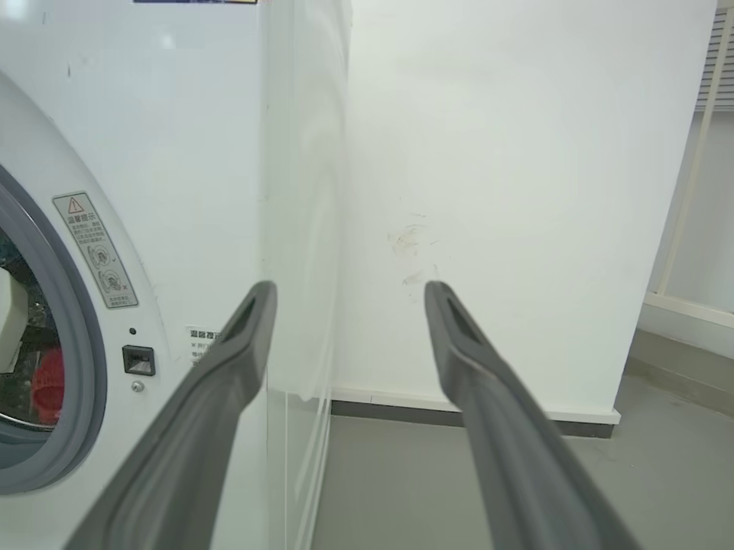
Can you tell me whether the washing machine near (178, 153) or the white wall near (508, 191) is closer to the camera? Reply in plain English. Checking the washing machine near (178, 153) against the white wall near (508, 191), the one with less depth is the washing machine.
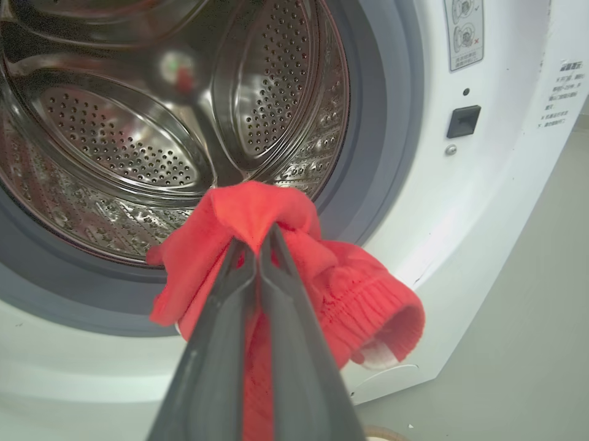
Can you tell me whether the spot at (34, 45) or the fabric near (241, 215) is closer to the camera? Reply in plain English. Checking the spot at (34, 45) against the fabric near (241, 215), the one with less depth is the fabric near (241, 215).
